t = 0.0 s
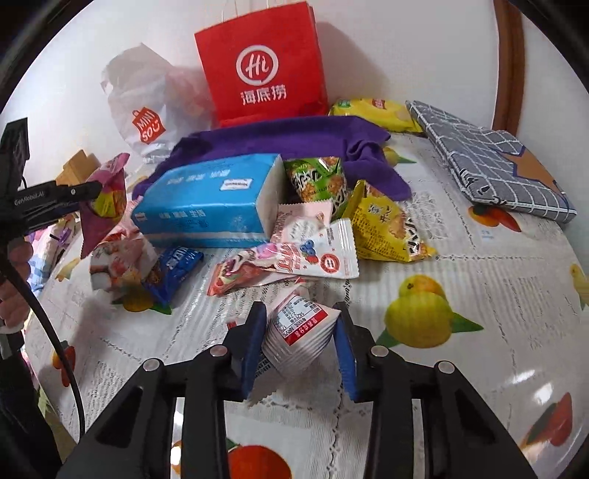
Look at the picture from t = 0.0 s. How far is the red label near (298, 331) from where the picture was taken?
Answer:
~0.100 meters
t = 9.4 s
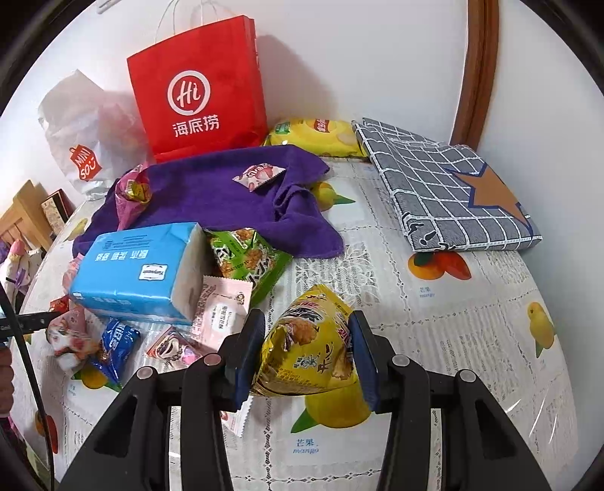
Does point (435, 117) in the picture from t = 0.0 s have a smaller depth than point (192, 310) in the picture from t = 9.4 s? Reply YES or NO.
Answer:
NO
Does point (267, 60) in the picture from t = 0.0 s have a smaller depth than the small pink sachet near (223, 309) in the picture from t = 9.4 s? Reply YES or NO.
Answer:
NO
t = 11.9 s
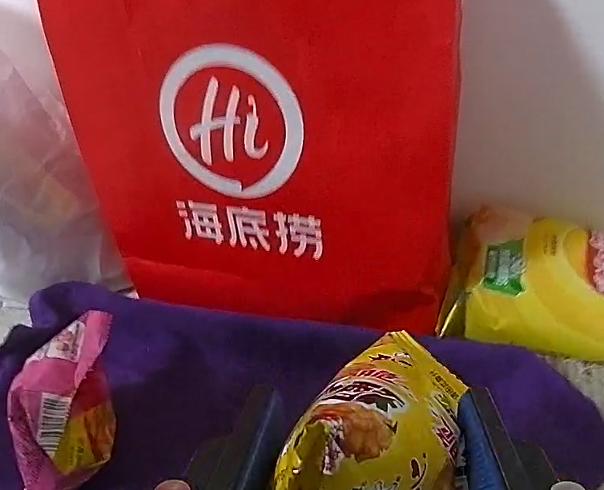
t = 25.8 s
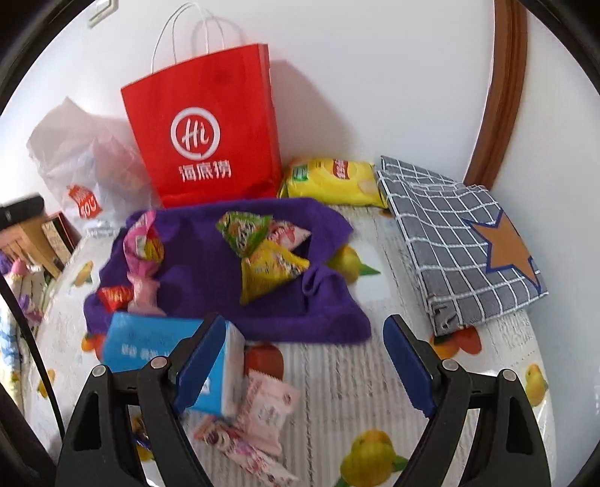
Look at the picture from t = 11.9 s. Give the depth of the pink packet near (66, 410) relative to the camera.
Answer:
~0.225 meters
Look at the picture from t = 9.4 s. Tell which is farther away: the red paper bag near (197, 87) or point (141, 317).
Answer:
The red paper bag near (197, 87)
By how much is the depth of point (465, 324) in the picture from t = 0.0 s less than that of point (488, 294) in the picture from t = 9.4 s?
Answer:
0.070 meters
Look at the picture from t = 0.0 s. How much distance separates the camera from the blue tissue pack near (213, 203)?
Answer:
~0.170 meters
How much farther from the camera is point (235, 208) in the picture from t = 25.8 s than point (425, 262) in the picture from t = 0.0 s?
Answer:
0.181 meters
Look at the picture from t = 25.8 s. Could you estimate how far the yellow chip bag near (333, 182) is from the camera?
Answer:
~0.373 meters
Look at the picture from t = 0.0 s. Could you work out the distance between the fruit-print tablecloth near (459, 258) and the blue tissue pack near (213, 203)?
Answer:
~0.215 meters
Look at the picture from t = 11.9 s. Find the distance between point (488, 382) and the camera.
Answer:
~0.252 meters
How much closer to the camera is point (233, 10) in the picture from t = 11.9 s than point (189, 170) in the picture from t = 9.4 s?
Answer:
0.154 meters
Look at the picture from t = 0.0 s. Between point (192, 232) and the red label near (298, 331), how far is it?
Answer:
~0.150 meters
